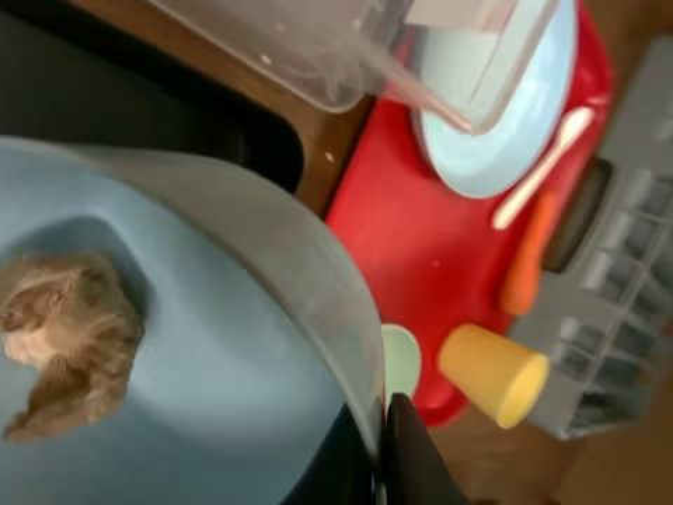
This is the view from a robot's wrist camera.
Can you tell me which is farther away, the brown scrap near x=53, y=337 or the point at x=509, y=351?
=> The point at x=509, y=351.
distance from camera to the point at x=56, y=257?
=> 12 cm.
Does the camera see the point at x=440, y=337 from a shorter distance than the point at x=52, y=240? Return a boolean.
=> False
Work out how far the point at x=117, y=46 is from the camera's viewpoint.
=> 18 cm.
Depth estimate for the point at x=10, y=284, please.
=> 11 cm.
